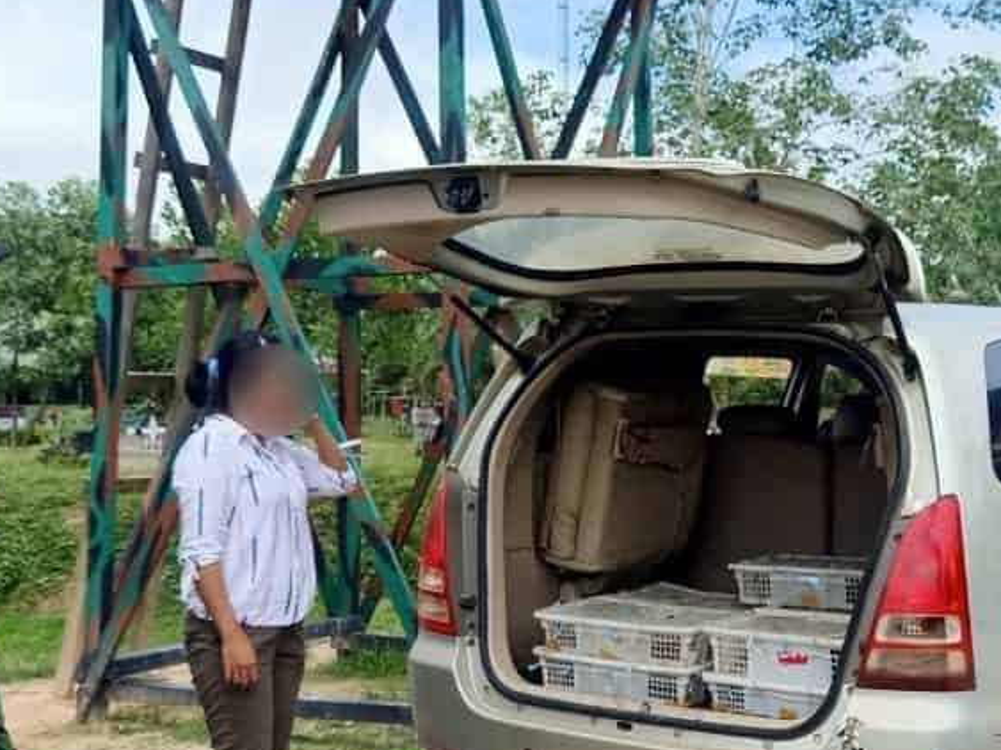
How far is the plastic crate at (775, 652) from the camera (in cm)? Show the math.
Edge pixels: (707, 630), (843, 642)
Actual size ≈ 34.3 cm
Apparent size = sqrt((843 - 707)^2 + (642 - 630)^2) = 137 px
Focal length ≈ 1640 px
Depth = focal length * actual size / apparent size = 1640 * 34.3 / 137 = 410.6 cm
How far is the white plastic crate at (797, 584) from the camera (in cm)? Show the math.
Edge pixels: (733, 581), (863, 587)
Actual size ≈ 36.7 cm
Apparent size = sqrt((863 - 733)^2 + (587 - 581)^2) = 130 px
Depth = focal length * actual size / apparent size = 1640 * 36.7 / 130 = 463.0 cm
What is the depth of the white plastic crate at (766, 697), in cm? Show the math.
Edge pixels: (707, 692), (825, 698)
Actual size ≈ 29.8 cm
Apparent size = sqrt((825 - 707)^2 + (698 - 692)^2) = 118 px
Depth = focal length * actual size / apparent size = 1640 * 29.8 / 118 = 414.2 cm
